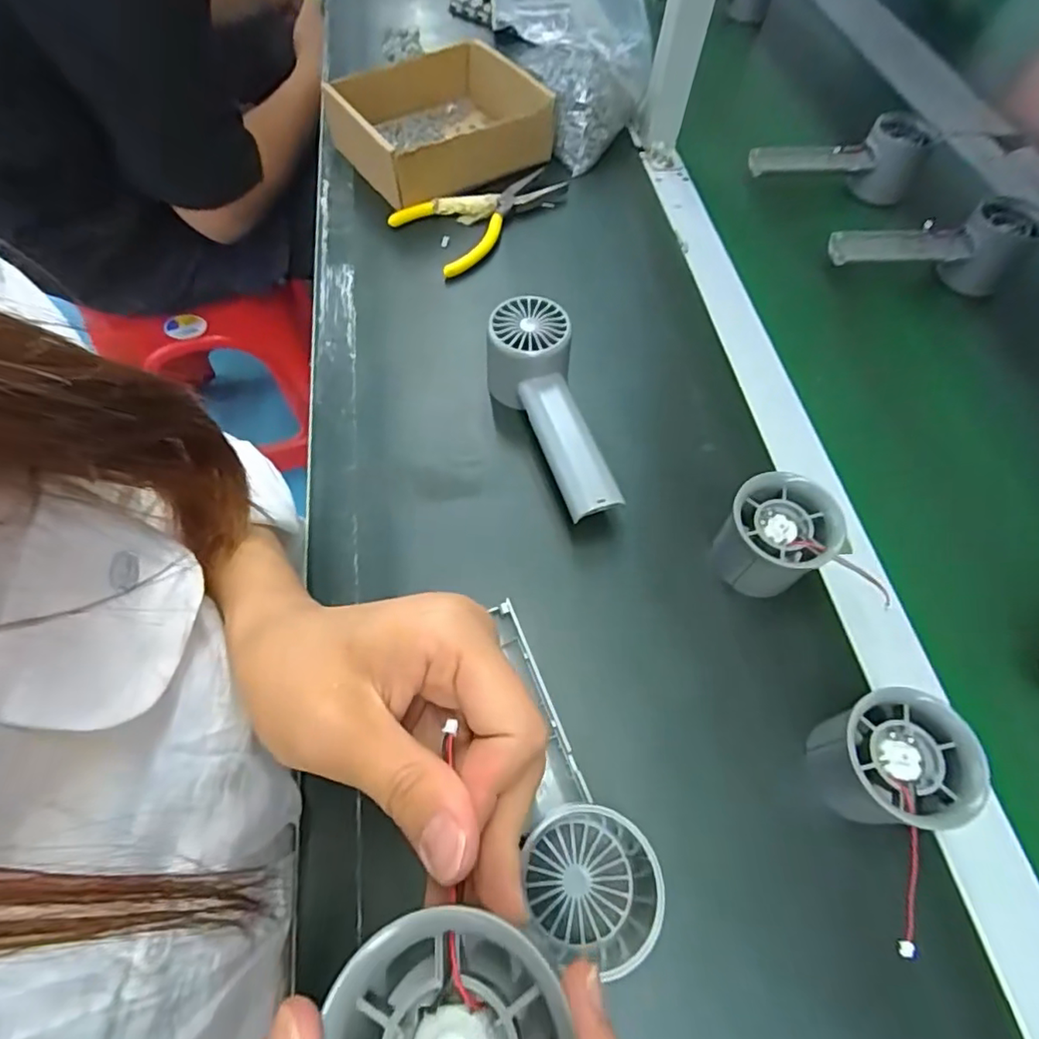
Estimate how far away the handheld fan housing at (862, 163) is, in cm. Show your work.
Endpoints: (753, 176), (930, 129)
Actual size ≈ 17.3 cm
Size in the image = √((930 - 753)² + (176 - 129)²) = 183 px
Focal length ≈ 580 px
Distance from the camera = focal length · actual size / size in the image = 580 · 17.3 / 183 = 54.8 cm
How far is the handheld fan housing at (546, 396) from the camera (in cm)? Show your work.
Endpoints: (512, 297), (579, 521)
Actual size ≈ 15.0 cm
Size in the image = √((579 - 512)² + (521 - 297)²) = 234 px
Distance from the camera = focal length · actual size / size in the image = 580 · 15.0 / 234 = 37.2 cm
